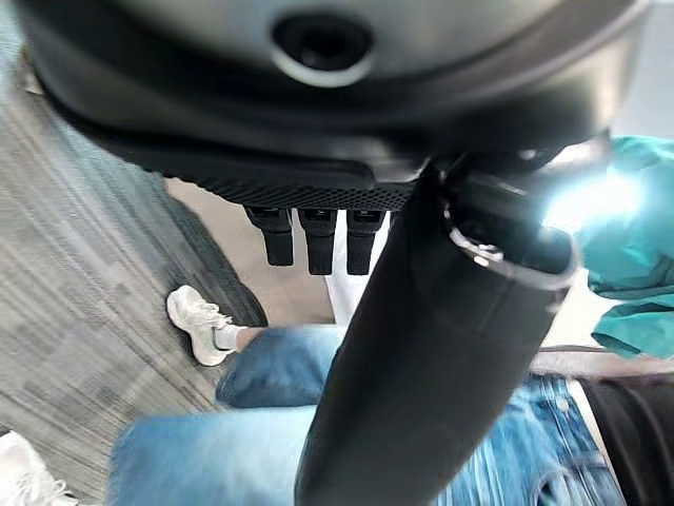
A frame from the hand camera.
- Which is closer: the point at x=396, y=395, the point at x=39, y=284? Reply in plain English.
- In the comparison between the point at x=396, y=395 and the point at x=39, y=284, the closer to the camera is the point at x=396, y=395.
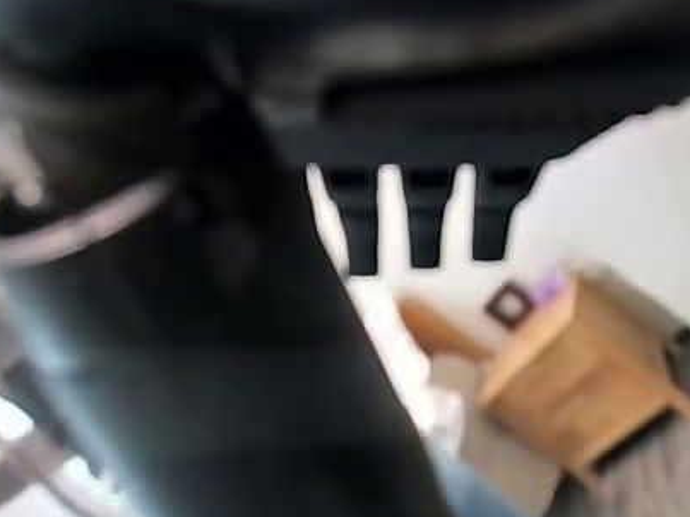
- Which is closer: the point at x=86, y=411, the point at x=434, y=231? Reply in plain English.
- In the comparison between the point at x=86, y=411 and the point at x=434, y=231, the closer to the camera is the point at x=86, y=411.
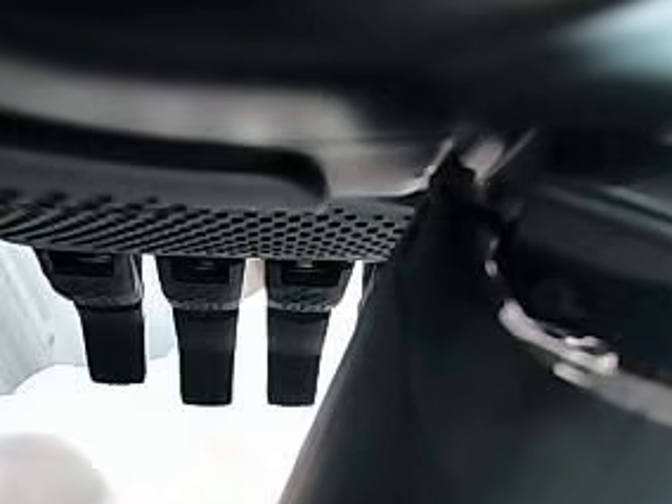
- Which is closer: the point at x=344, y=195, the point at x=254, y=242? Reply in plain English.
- In the comparison between the point at x=344, y=195 and the point at x=254, y=242, the closer to the camera is the point at x=344, y=195.
